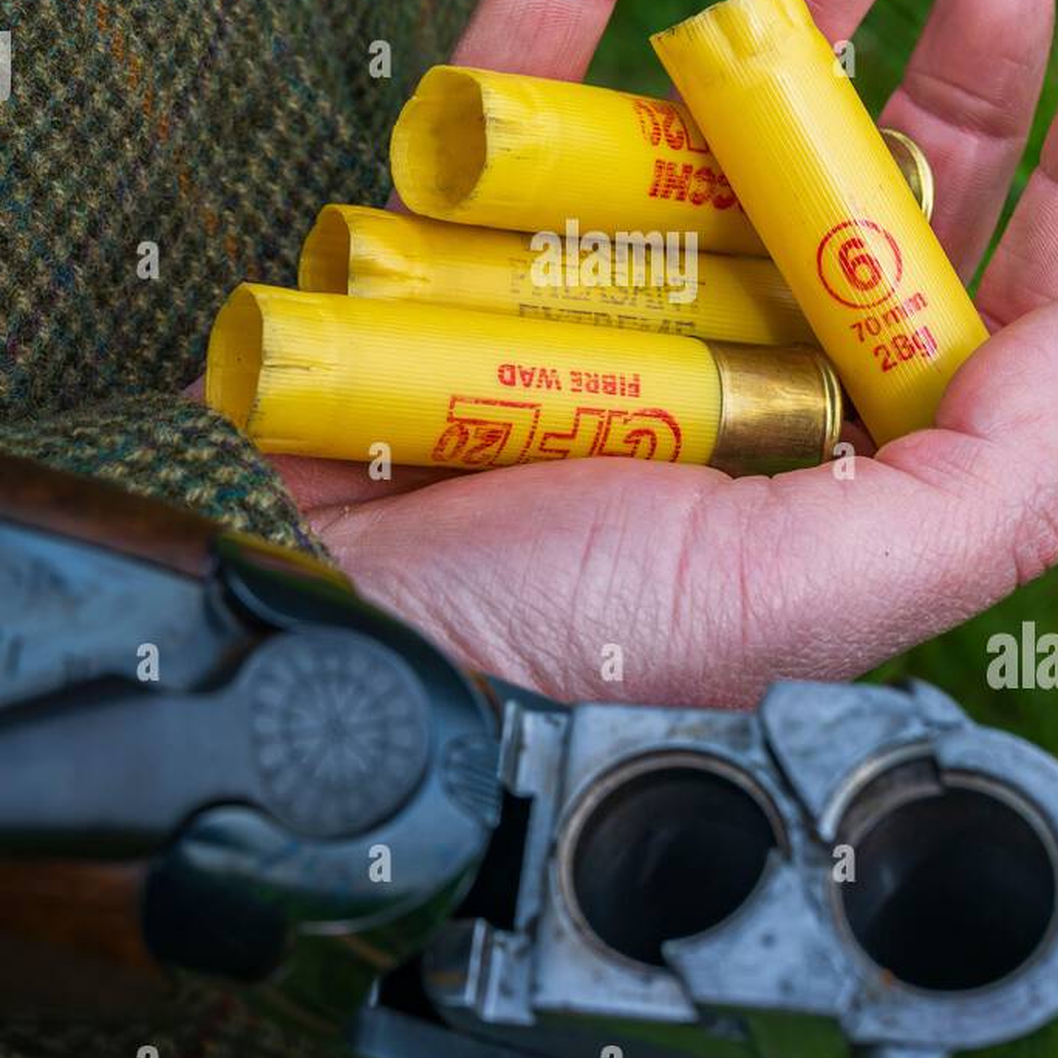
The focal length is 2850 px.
max dimension of the yellow shotgun shell at pixel (508, 387) (mm) = 68
the yellow shotgun shell at pixel (508, 387) span across (mm) = 15
